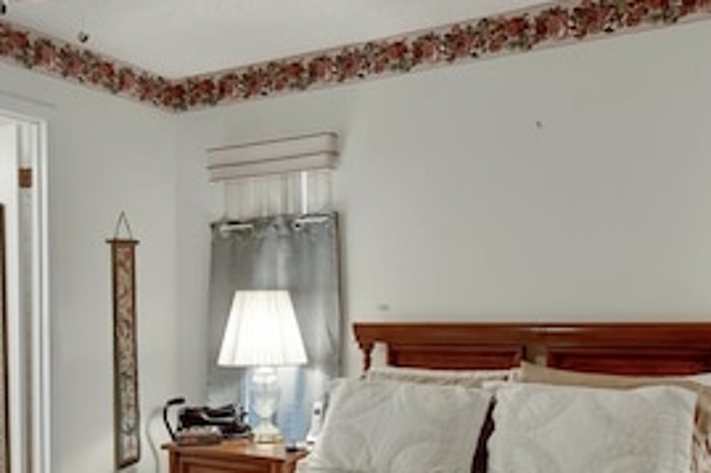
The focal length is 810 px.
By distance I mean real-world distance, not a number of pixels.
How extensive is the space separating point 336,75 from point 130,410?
6.16ft

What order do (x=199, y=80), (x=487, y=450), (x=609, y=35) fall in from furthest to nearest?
(x=199, y=80) > (x=609, y=35) > (x=487, y=450)

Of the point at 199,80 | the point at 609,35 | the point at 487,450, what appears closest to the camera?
the point at 487,450

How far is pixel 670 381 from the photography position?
9.28ft

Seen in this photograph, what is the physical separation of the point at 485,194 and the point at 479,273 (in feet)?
1.09

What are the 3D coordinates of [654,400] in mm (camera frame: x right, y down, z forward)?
(942, 534, 2644)

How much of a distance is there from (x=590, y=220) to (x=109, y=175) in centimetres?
218

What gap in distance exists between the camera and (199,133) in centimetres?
431

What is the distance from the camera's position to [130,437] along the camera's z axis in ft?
12.6

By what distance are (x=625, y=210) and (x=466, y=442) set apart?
1.15m

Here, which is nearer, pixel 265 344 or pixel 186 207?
pixel 265 344

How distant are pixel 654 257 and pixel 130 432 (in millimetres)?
2470

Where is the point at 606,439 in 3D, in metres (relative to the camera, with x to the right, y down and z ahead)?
(0.78, 0.64, 2.56)

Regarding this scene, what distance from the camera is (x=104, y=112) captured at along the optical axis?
12.9 ft

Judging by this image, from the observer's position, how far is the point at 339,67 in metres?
3.93

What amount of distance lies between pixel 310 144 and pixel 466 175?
75 cm

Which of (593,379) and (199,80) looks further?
(199,80)

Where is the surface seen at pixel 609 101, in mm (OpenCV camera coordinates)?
(957, -489, 3364)

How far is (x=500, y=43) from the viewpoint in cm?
358

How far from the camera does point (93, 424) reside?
12.0ft

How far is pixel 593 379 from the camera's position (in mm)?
2919

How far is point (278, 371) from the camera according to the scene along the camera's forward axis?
3.85 meters

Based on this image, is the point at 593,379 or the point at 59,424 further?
the point at 59,424
